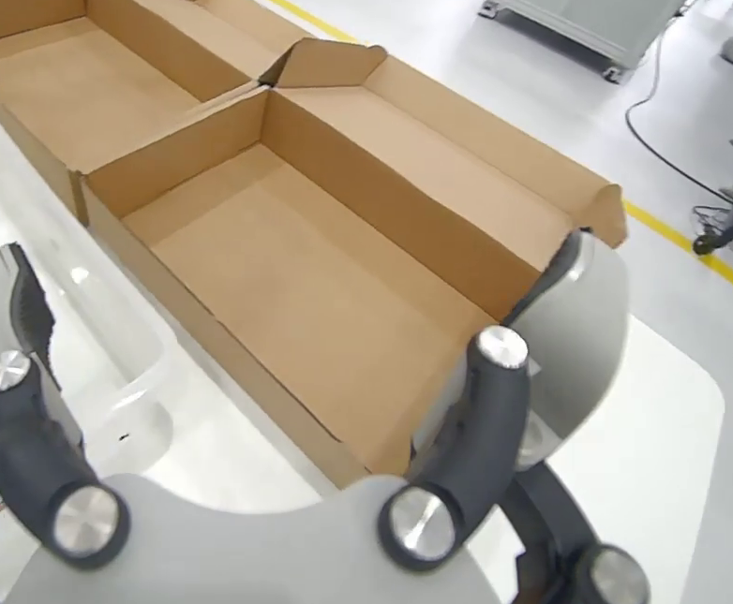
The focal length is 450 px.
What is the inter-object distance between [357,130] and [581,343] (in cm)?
37.0

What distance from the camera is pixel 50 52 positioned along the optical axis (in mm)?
422

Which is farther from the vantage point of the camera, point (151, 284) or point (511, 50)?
point (511, 50)

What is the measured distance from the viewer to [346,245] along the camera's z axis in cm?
41.7

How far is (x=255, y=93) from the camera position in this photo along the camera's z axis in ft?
1.291

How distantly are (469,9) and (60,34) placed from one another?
2.770 metres

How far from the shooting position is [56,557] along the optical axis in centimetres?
5.4

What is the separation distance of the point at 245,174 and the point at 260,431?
242 mm

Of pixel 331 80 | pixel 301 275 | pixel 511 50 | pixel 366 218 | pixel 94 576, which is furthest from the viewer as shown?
pixel 511 50

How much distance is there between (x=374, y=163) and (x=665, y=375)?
32.8cm

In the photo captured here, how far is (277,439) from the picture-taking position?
30.8 centimetres

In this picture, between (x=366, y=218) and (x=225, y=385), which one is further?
(x=366, y=218)

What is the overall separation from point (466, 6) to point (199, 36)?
2.773 meters

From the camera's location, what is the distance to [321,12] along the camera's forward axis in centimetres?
203.3

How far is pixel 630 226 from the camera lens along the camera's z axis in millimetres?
1764

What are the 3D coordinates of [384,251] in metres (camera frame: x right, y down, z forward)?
(0.014, -0.047, 0.428)

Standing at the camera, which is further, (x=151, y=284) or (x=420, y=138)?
(x=420, y=138)

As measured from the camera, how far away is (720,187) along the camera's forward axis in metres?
2.148

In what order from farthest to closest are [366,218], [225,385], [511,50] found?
[511,50] > [366,218] > [225,385]

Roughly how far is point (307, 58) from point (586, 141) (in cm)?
194.7

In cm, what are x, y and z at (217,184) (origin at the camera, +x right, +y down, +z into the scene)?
(-14.3, -11.0, 40.3)

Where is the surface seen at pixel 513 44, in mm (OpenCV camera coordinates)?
(826, -1420, 2451)

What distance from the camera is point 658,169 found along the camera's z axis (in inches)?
81.66
